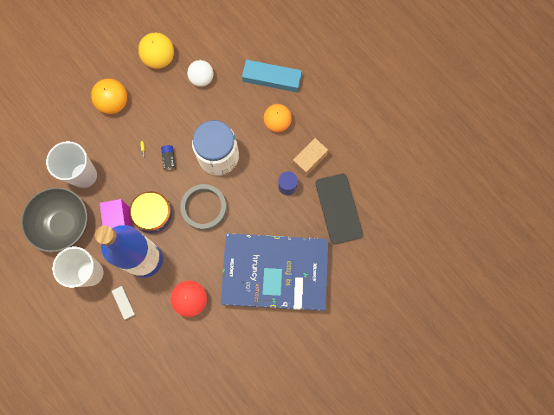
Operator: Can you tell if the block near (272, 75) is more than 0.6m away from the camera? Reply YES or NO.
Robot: YES
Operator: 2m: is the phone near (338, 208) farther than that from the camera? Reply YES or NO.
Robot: NO
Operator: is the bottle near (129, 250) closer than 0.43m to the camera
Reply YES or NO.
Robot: NO
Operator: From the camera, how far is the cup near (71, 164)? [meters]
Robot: 1.26
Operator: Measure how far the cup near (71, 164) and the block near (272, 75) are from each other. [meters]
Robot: 0.47
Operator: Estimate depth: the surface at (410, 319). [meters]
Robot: 1.22
